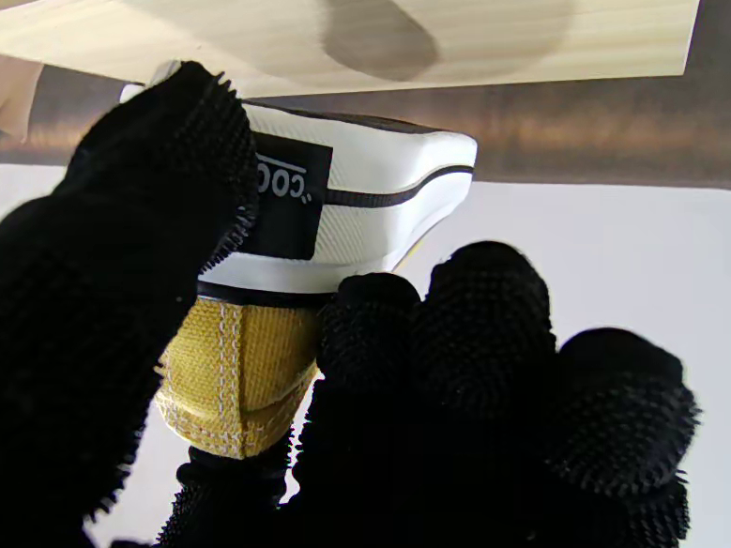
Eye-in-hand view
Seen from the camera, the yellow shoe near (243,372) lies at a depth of 12 cm.
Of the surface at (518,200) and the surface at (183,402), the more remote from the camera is the surface at (518,200).
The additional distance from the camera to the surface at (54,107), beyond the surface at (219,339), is 38 cm.
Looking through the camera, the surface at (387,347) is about 11 cm away.
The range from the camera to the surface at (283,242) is 12 cm.
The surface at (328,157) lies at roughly 12 cm from the camera.
